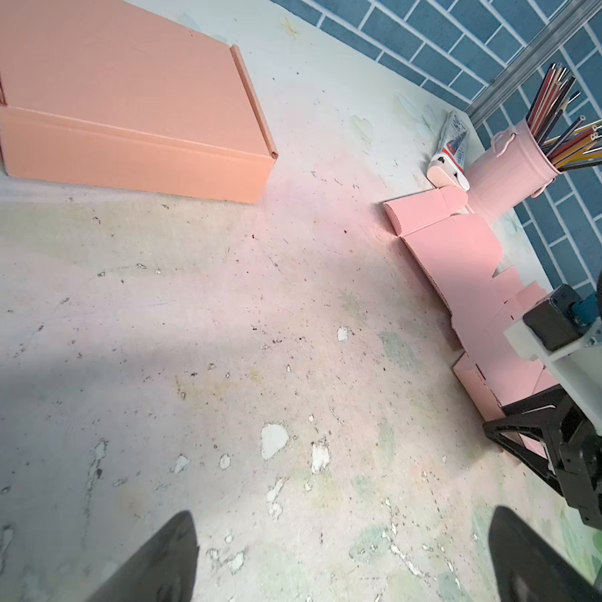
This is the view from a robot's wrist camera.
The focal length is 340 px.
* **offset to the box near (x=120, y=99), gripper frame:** left 122 mm, up 111 mm, forward 166 mm
